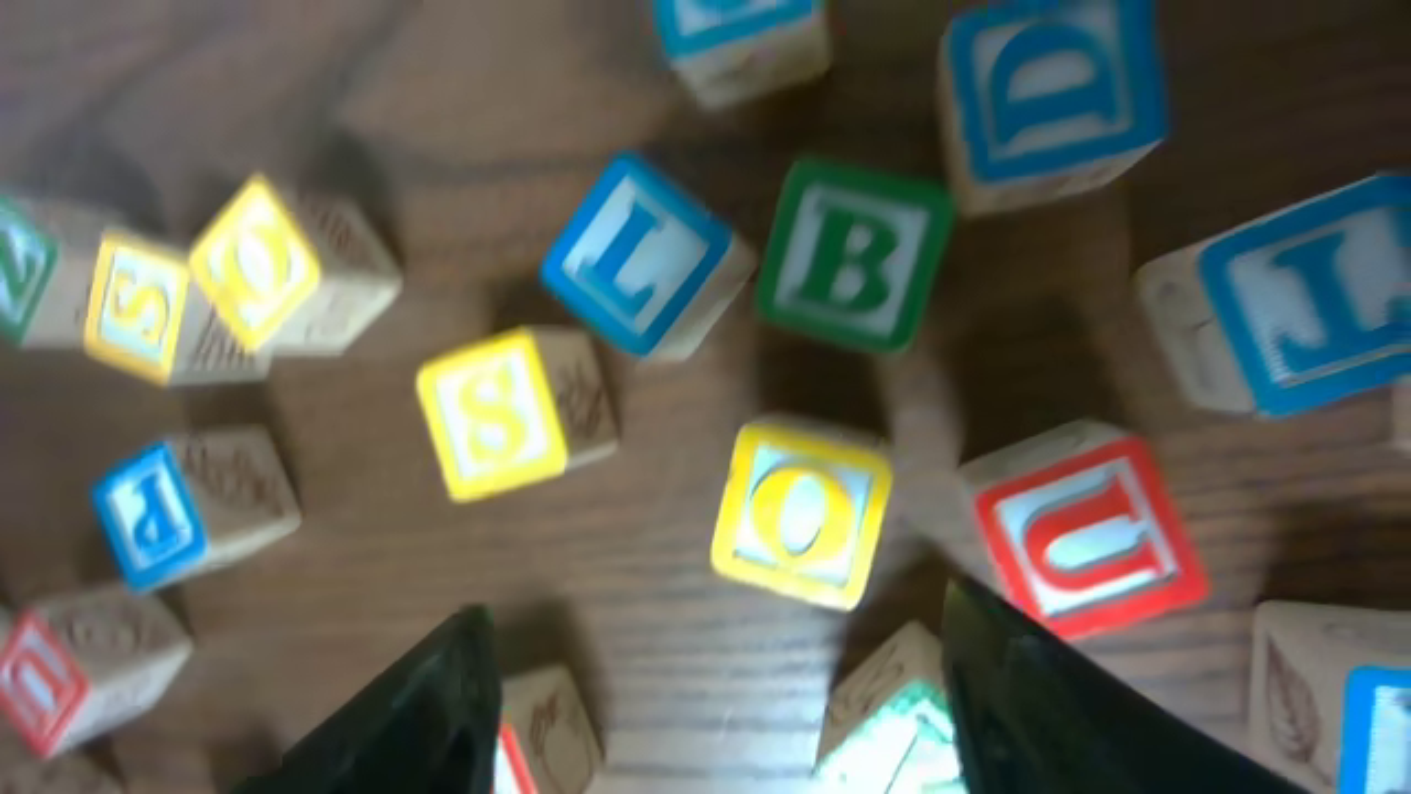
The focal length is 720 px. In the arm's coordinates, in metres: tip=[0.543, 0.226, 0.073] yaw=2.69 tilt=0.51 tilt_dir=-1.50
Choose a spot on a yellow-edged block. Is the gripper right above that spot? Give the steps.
Yellow-edged block: pixel (810, 473)
Where the gripper would land: (761, 575)
Offset right in the picture ≈ 0.010 m
Offset up in the picture ≈ 0.020 m
Picture right, in the arm's axes = (cos(yaw), sin(yaw)) = (cos(2.69), sin(2.69)) = (-0.900, 0.436)
Picture up, in the arm's axes = (-sin(yaw), cos(yaw)) = (-0.436, -0.900)
Move = offset right × picture right + offset up × picture up = 0.010 × (-0.900, 0.436) + 0.020 × (-0.436, -0.900) = (-0.018, -0.014) m
New position = tip + move = (0.543, 0.226) + (-0.018, -0.014) = (0.525, 0.212) m
Length of the move = √((-0.018)² + (-0.014)²) = 0.023 m
Lined up (within 0.02 m)? 0.023 ≥ 0.02, so no
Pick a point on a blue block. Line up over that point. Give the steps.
Blue block: pixel (155, 530)
Where the gripper would land: (761, 575)
Offset right in the picture ≈ -0.153 m
Offset up in the picture ≈ 0.000 m
Picture right, in the arm's axes = (cos(yaw), sin(yaw)) = (cos(2.69), sin(2.69)) = (-0.900, 0.436)
Picture up, in the arm's axes = (-sin(yaw), cos(yaw)) = (-0.436, -0.900)
Move = offset right × picture right + offset up × picture up = -0.153 × (-0.900, 0.436) + 0.000 × (-0.436, -0.900) = (0.138, -0.067) m
New position = tip + move = (0.543, 0.226) + (0.138, -0.067) = (0.681, 0.159) m
Length of the move = √(0.138² + (-0.067)²) = 0.153 m
Lined up before moving (within 0.02 m)? 0.153 ≥ 0.02, so no
